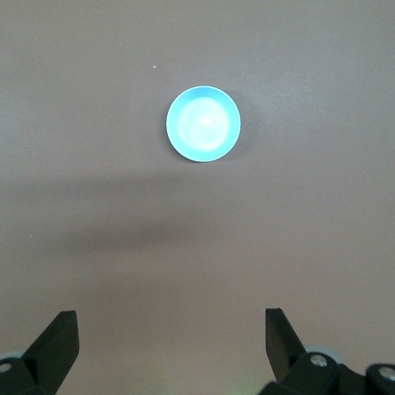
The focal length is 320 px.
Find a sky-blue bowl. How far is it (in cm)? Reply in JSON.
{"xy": [203, 123], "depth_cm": 55.0}
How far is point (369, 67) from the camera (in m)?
0.524
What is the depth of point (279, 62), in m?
0.529
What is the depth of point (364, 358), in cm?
62.5
